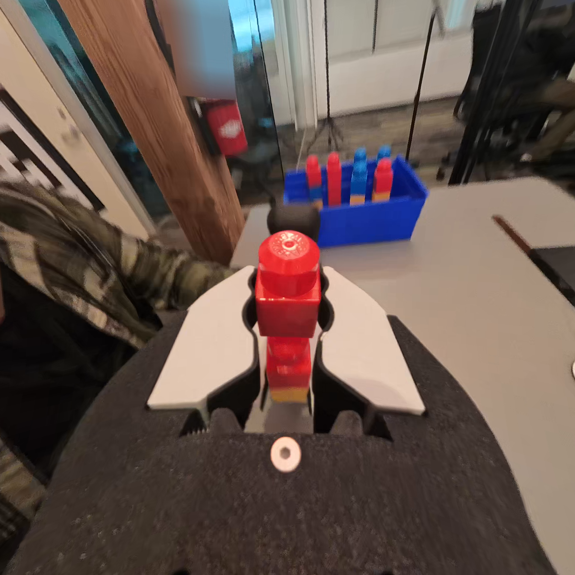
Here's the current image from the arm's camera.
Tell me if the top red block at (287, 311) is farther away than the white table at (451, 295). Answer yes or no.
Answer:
no
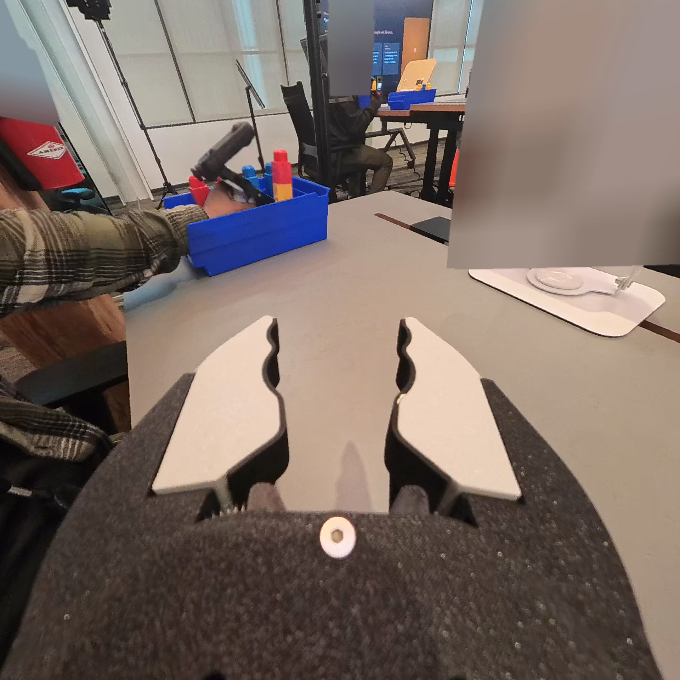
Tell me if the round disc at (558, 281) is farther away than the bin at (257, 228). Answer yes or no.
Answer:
no
